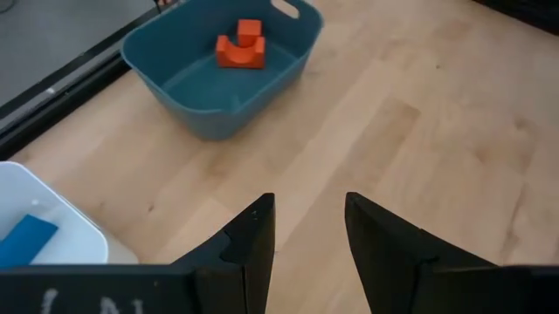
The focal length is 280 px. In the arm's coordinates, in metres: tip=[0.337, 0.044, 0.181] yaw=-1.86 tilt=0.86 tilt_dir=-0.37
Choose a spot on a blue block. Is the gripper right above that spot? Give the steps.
Blue block: at (26, 240)
Spot straight below the gripper: (275, 274)
Error right in the image: about -0.234 m
Error up in the image: about 0.024 m
Image right, in the arm's axes = (cos(yaw), sin(yaw)) = (cos(-1.86), sin(-1.86)) = (-0.285, -0.958)
Image up, in the arm's axes = (-sin(yaw), cos(yaw)) = (0.958, -0.285)
Move = error right * image right + error up * image up = -0.234 * (-0.285, -0.958) + 0.024 * (0.958, -0.285) = (0.090, 0.217) m
New position = tip + move = (0.337, 0.044) + (0.090, 0.217) = (0.427, 0.261) m
Length of the move = sqrt(0.090^2 + 0.217^2) = 0.235 m
Lined up (within 0.02 m)? 0.235 >= 0.02, so no
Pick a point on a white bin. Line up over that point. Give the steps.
White bin: at (80, 244)
Spot straight below the gripper: (275, 274)
Error right in the image: about -0.192 m
Error up in the image: about 0.024 m
Image right, in the arm's axes = (cos(yaw), sin(yaw)) = (cos(-1.86), sin(-1.86)) = (-0.285, -0.958)
Image up, in the arm's axes = (-sin(yaw), cos(yaw)) = (0.958, -0.285)
Move = error right * image right + error up * image up = -0.192 * (-0.285, -0.958) + 0.024 * (0.958, -0.285) = (0.078, 0.177) m
New position = tip + move = (0.337, 0.044) + (0.078, 0.177) = (0.415, 0.221) m
Length of the move = sqrt(0.078^2 + 0.177^2) = 0.193 m
Lined up before the move (within 0.02 m)? 0.193 >= 0.02, so no
